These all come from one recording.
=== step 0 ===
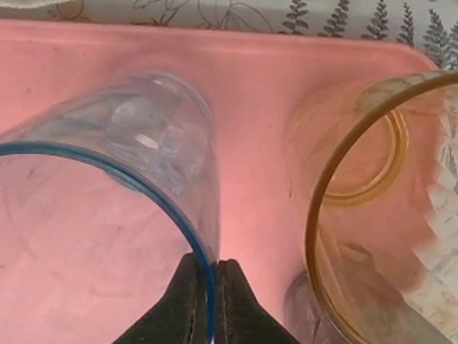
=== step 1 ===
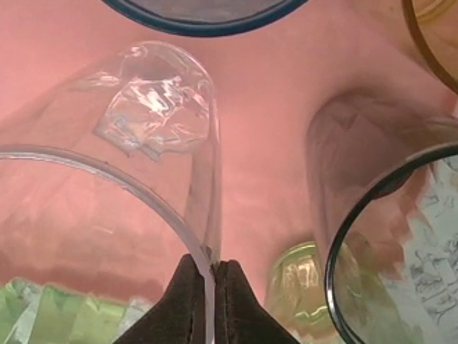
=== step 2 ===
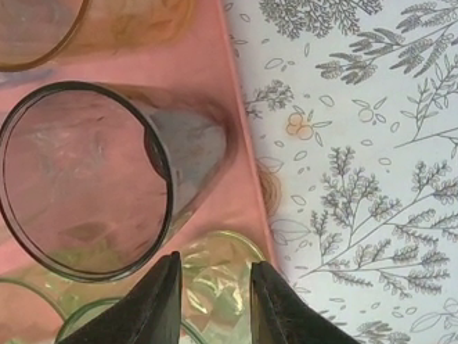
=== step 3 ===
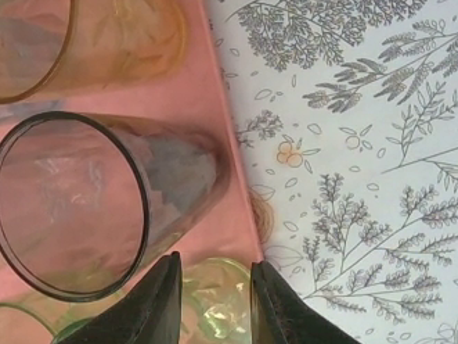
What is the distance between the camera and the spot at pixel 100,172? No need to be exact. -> Its depth is about 26 centimeters.
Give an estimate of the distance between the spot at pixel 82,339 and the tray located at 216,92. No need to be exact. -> Close to 27 centimeters.
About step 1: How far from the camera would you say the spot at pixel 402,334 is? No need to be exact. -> The camera is 19 centimeters from the spot at pixel 402,334.
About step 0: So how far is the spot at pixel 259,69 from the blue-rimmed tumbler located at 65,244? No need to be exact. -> About 13 centimeters.
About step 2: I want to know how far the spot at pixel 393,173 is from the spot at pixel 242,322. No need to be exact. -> approx 13 centimeters
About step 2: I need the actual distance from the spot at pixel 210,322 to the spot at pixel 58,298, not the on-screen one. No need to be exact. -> I get 10 centimeters.
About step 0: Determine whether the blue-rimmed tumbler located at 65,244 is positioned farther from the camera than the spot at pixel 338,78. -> No.
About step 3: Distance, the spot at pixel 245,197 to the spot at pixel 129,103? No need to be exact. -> About 10 centimeters, straight-line.
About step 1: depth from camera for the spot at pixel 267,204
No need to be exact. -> Roughly 31 centimeters from the viewpoint.
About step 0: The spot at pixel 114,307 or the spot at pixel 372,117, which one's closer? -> That's the spot at pixel 372,117.
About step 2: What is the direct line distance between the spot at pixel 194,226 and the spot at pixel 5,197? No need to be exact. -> I get 15 centimeters.
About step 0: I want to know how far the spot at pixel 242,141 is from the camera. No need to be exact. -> It's 27 centimeters away.
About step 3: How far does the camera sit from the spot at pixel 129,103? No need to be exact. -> The camera is 37 centimeters from the spot at pixel 129,103.
